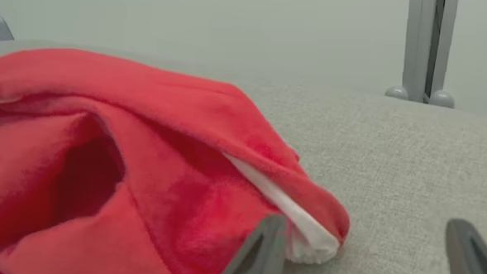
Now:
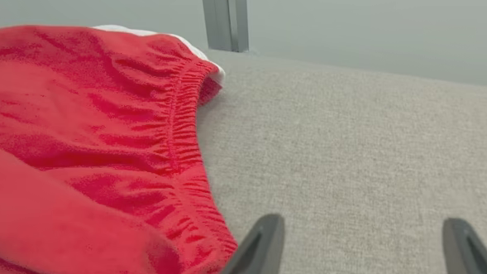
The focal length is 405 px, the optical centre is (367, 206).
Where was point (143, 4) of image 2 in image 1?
[348, 40]
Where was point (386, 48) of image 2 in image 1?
out of view
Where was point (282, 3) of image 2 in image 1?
out of view
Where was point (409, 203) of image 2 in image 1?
out of view
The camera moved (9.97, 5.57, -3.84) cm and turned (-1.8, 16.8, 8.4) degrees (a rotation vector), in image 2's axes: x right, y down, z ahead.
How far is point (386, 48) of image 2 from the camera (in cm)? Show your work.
Match in image 1: out of view, so can't triangulate
Depth ≈ 65.2 cm
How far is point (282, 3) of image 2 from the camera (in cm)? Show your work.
Match in image 1: out of view, so can't triangulate
Depth ≈ 61.9 cm
